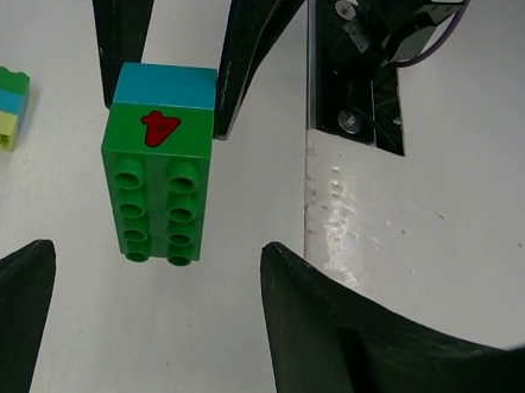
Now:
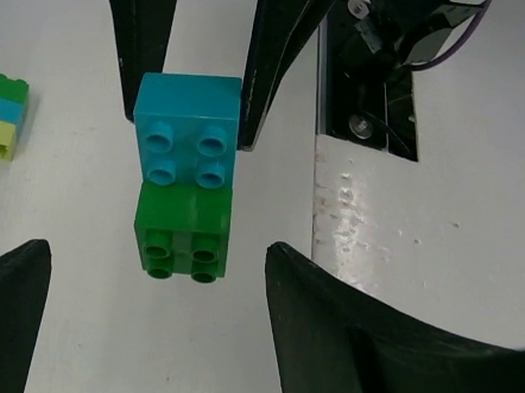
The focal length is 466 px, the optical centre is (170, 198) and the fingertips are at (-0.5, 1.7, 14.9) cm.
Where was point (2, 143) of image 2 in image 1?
[5, 133]
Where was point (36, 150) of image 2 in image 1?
[36, 141]
